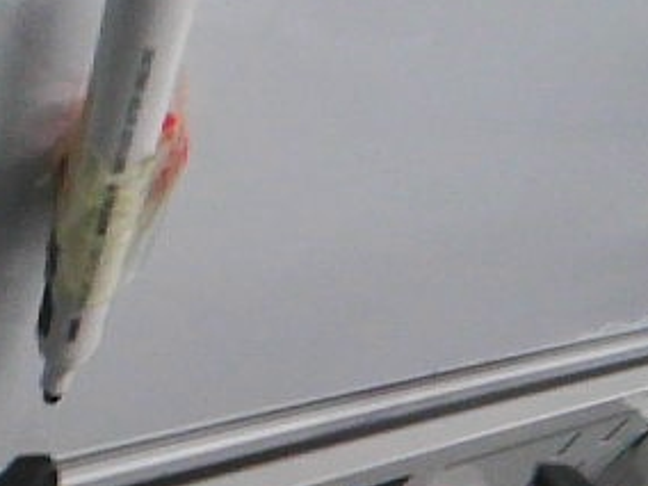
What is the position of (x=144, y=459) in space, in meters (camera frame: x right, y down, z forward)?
(-0.054, 0.065, 0.340)

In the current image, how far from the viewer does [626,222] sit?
382 mm

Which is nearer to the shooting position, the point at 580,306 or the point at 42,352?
the point at 42,352

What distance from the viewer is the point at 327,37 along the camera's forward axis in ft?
0.754

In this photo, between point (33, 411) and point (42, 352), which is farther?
point (33, 411)

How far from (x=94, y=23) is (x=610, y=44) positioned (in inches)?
5.76

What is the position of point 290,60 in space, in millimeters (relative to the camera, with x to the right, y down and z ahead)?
(-7, -37, 230)

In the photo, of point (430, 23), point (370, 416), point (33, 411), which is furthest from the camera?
point (370, 416)

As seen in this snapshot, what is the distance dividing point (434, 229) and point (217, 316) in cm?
6.7

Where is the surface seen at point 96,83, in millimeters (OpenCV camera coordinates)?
(-40, -28, 198)

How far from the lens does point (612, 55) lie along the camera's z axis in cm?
29.2

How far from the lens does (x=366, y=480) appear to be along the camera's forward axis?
17.50 inches

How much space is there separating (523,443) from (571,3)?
32.7 cm

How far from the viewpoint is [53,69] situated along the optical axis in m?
0.199

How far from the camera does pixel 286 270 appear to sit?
29.5cm

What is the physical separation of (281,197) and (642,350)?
0.282 m

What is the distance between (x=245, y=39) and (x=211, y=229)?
0.192ft

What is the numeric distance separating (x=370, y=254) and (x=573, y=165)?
68mm

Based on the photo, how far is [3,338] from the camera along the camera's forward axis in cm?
25.5

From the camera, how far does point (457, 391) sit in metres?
0.423

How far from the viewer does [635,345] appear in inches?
19.31

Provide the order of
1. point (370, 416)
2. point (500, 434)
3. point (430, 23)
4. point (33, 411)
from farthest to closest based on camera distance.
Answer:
1. point (500, 434)
2. point (370, 416)
3. point (33, 411)
4. point (430, 23)

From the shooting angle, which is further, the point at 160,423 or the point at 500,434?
the point at 500,434
